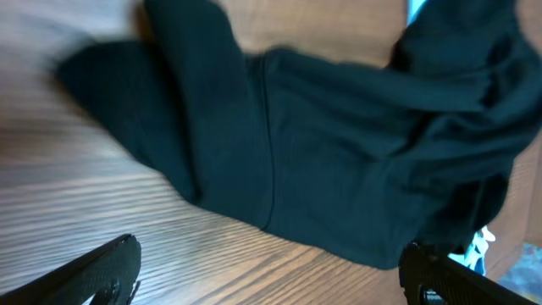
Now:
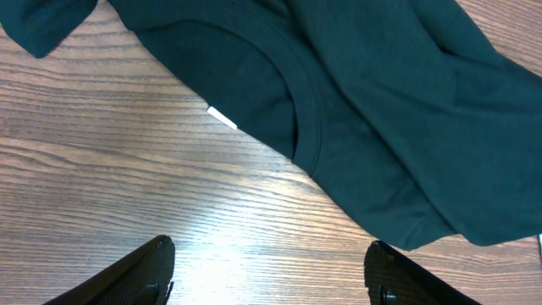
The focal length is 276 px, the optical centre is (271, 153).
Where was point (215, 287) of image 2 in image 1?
out of view
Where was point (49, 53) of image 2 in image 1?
out of view
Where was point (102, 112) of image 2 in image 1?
out of view
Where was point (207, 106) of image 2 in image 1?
out of view
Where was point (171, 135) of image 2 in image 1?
out of view
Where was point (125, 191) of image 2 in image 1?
out of view
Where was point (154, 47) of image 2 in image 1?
out of view
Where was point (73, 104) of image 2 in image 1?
out of view
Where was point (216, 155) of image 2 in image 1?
out of view
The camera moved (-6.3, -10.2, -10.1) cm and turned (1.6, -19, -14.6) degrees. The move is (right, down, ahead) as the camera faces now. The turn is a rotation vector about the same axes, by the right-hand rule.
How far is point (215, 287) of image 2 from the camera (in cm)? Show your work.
In image 1: out of view, so can't triangulate
Depth ≈ 25.5 cm
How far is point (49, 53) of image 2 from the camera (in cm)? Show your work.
In image 1: out of view, so can't triangulate
Depth ≈ 18.7 cm
